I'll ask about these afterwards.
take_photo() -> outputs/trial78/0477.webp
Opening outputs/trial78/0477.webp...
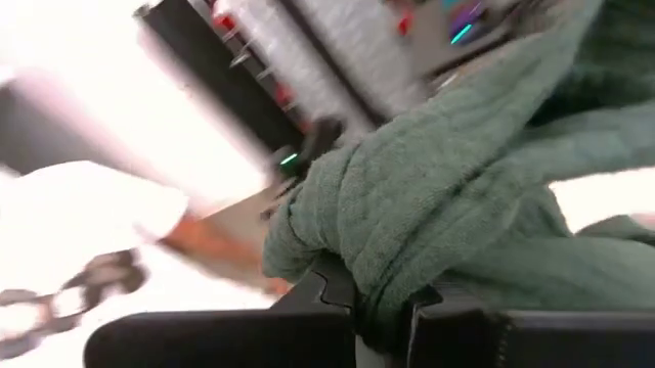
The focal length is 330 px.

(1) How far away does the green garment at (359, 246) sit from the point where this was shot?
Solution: 8.0 centimeters
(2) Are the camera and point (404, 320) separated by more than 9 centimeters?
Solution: No
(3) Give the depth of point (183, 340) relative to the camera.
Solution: 3.5 centimeters
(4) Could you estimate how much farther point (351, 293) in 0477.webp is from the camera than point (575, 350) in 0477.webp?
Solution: 2.9 centimeters
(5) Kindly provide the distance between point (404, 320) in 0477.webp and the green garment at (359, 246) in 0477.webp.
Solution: 2.0 centimeters
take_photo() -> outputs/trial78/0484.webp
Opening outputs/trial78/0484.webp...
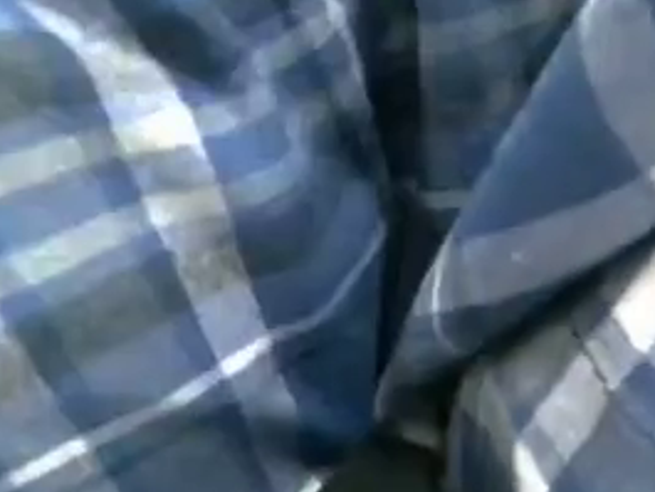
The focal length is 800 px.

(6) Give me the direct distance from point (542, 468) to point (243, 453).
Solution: 4.4 centimeters
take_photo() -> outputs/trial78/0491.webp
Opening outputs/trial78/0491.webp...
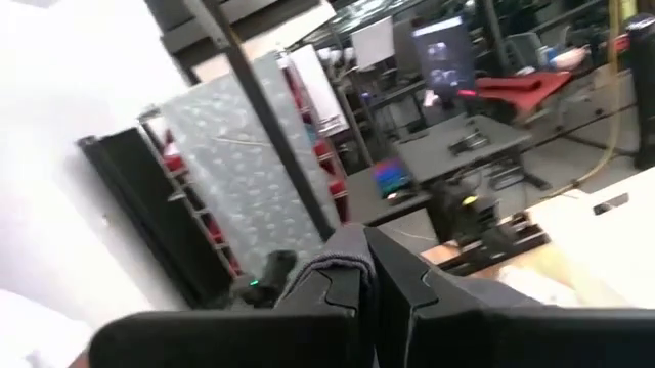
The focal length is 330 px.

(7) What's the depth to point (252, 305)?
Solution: 85.8 centimeters
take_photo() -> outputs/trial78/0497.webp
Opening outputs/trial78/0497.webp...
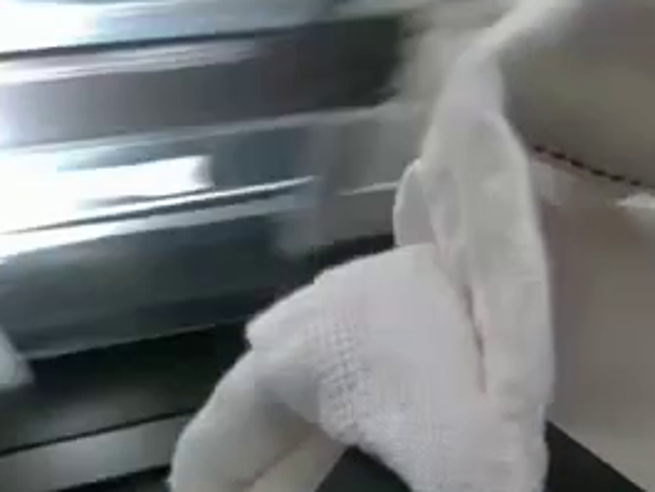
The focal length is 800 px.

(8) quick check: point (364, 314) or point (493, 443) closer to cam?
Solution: Point (493, 443)
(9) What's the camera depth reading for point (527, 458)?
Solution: 7.8 centimeters
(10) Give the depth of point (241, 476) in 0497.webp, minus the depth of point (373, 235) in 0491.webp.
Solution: 2.2 centimeters
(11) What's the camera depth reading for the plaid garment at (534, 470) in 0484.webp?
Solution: 7.0 centimeters
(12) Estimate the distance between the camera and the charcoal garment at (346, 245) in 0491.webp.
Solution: 8.8 centimeters
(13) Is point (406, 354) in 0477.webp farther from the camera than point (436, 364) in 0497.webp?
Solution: No
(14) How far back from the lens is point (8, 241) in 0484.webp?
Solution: 10.1 centimeters
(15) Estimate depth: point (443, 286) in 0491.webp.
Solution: 6.6 centimeters
